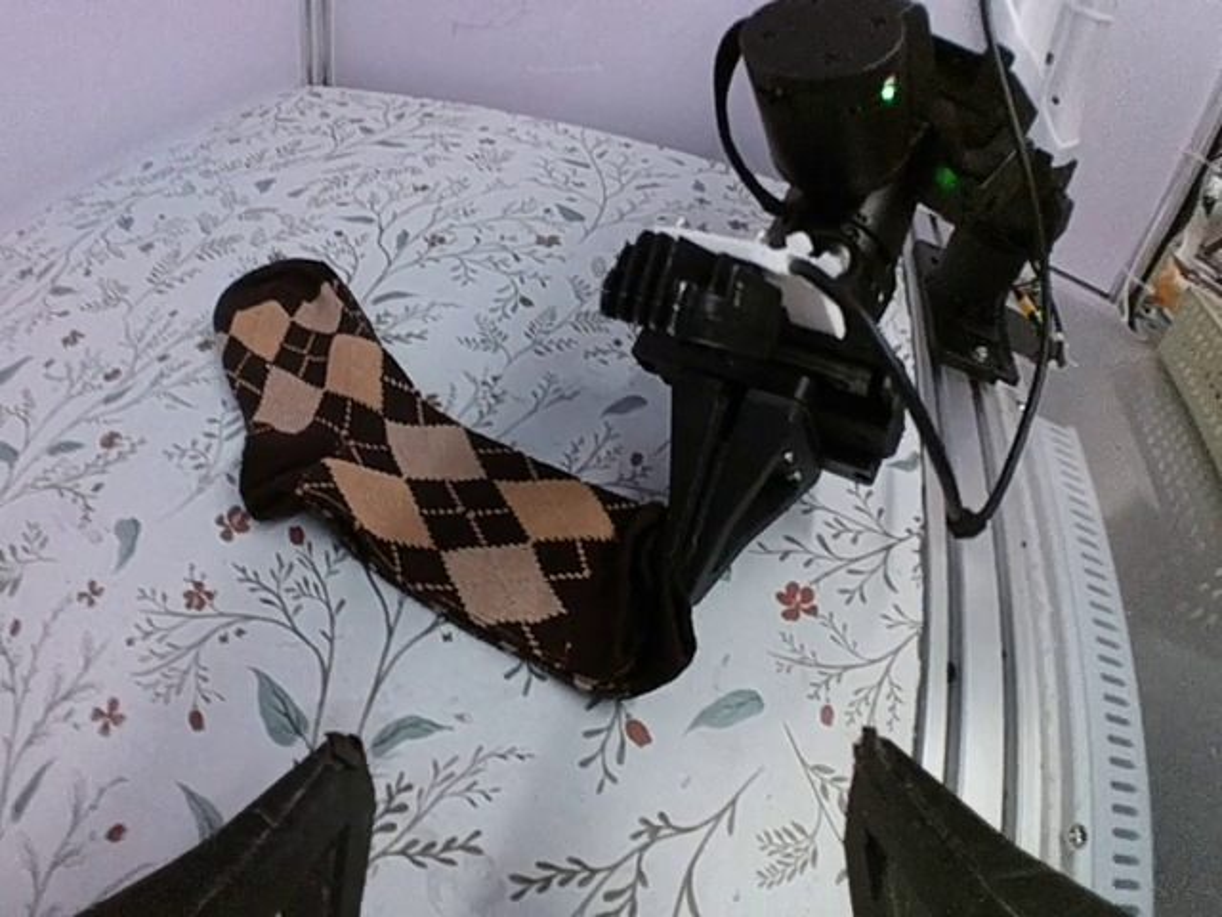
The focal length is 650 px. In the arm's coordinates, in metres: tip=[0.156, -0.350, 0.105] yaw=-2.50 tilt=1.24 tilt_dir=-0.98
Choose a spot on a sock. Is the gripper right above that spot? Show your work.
Sock: pixel (413, 490)
Going straight down, the gripper lands at: (556, 871)
Offset right in the image: about -0.064 m
Offset up in the image: about 0.135 m
Image right, in the arm's axes = (cos(yaw), sin(yaw)) = (cos(-2.50), sin(-2.50)) = (-0.801, -0.598)
Image up, in the arm's axes = (-sin(yaw), cos(yaw)) = (0.598, -0.801)
Move = offset right * image right + offset up * image up = -0.064 * (-0.801, -0.598) + 0.135 * (0.598, -0.801) = (0.132, -0.070) m
Goal = tip + move = (0.156, -0.350) + (0.132, -0.070) = (0.288, -0.420) m
Distance to move = sqrt(0.132^2 + (-0.070)^2) = 0.149 m
Lined up (within 0.02 m)? 0.149 >= 0.02, so no
